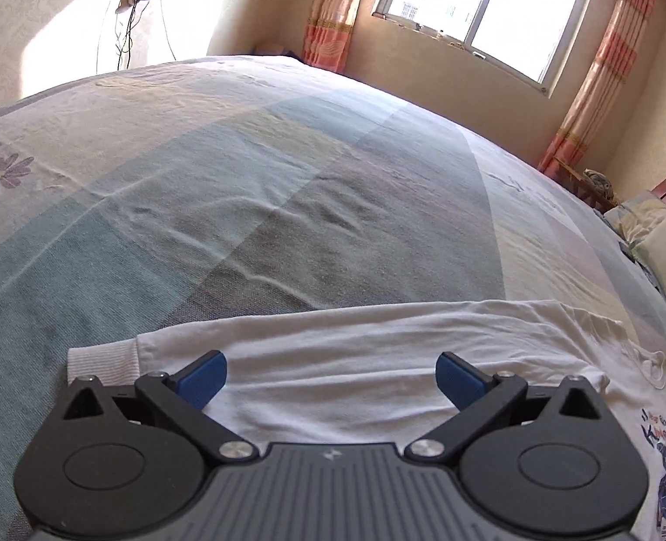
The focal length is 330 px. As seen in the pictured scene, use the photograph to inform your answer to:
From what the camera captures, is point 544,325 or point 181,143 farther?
point 181,143

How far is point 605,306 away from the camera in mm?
394

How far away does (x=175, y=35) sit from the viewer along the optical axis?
1194 mm

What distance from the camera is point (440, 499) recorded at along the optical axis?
4.6 cm

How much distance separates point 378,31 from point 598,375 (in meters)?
2.442

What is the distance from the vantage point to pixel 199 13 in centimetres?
124.2

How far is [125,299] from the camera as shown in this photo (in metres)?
0.172

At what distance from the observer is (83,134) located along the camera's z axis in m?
0.300

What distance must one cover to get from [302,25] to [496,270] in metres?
2.439

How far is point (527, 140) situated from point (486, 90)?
46.2 centimetres

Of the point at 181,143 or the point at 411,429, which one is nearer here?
the point at 411,429

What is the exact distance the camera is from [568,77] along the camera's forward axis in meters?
1.565

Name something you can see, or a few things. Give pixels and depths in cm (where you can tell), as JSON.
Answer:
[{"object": "checked pastel sheet", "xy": [291, 192], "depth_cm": 31.6}, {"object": "window", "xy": [487, 22]}]

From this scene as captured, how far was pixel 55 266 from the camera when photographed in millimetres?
165

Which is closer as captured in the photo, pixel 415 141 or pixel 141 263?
pixel 141 263

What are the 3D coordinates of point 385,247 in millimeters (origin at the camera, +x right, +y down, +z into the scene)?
(48, -21, 295)

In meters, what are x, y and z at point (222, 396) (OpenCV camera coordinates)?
(-0.057, 0.065, 0.152)

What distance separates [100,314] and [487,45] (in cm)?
262.1
